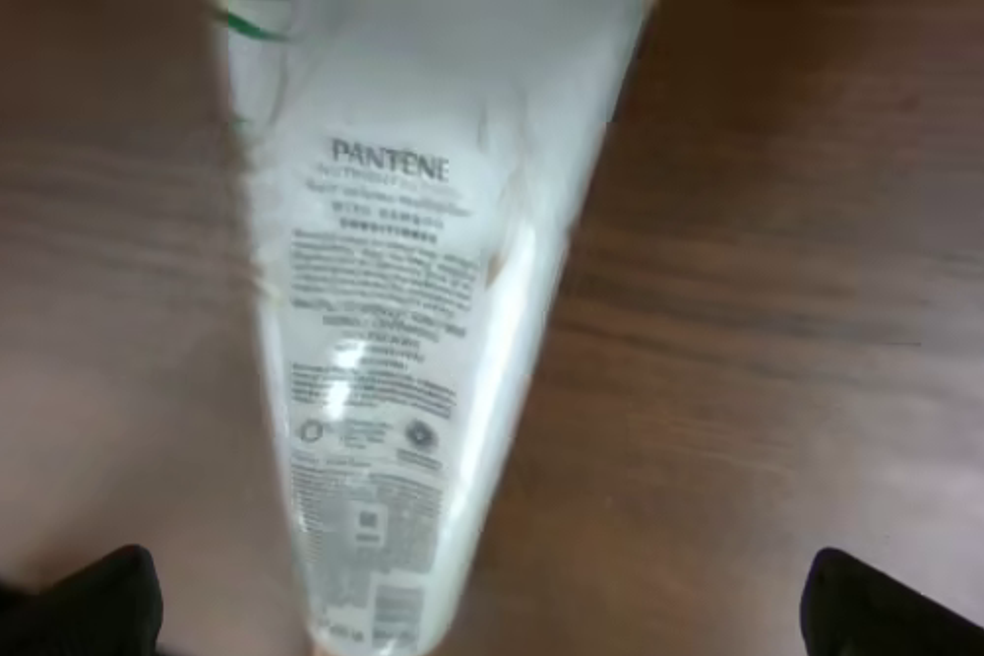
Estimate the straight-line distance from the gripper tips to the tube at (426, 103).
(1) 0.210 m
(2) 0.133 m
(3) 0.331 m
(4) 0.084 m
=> 4
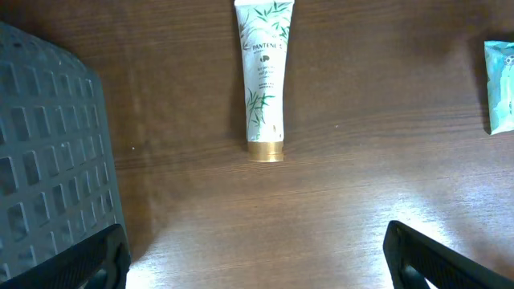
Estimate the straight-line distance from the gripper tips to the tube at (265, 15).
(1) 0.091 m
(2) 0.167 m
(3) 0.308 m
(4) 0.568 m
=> 3
